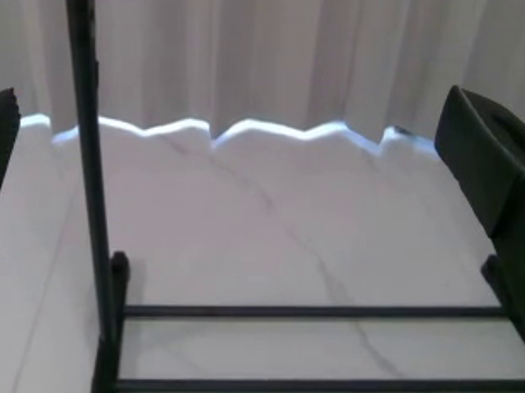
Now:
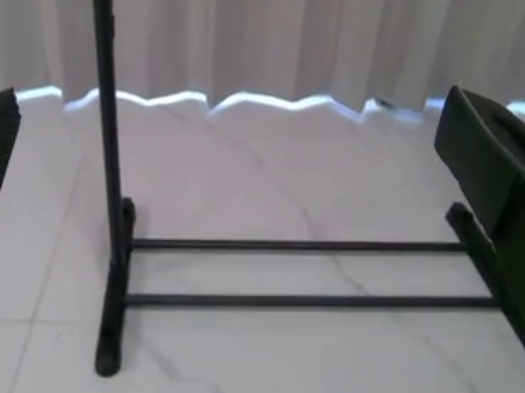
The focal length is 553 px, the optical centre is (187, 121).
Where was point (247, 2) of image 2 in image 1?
[254, 22]
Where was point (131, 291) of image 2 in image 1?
[123, 375]
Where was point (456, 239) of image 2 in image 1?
[496, 301]
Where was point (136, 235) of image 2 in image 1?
[130, 300]
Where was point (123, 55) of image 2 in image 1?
[113, 80]
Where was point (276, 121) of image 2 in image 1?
[286, 154]
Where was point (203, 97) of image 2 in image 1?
[205, 126]
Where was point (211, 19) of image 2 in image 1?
[214, 42]
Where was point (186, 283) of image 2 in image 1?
[186, 361]
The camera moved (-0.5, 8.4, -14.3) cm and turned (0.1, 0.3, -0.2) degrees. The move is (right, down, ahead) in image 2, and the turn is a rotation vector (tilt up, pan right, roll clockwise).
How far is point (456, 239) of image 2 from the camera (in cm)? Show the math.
In image 1: (496, 301)
Lens distortion: small
Without the rotation = (496, 301) rotated by (-0.1, -0.3, 0.2) degrees = (492, 303)
Disparity in y = 303 - 239 = 64 px
Pixels from centre = 303 - 121 = 182 px
Depth = (focal length * move down - pixels from centre * move ahead) / disparity = (553 * 8.4 - 182 * (-14.3)) / 64 = (4645.2 - (-2602.6)) / 64 = 7247.8 / 64 = 113.2 cm
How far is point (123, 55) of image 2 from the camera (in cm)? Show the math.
In image 1: (113, 80)
Lens distortion: small
Without the rotation = (113, 80) rotated by (-0.1, -0.3, 0.2) degrees = (110, 81)
Disparity in y = 81 - 55 = 26 px
Pixels from centre = 81 - 121 = -40 px
Depth = (focal length * move down - pixels from centre * move ahead) / disparity = (553 * 8.4 - (-40) * (-14.3)) / 26 = (4645.2 - 572) / 26 = 4073.2 / 26 = 156.7 cm
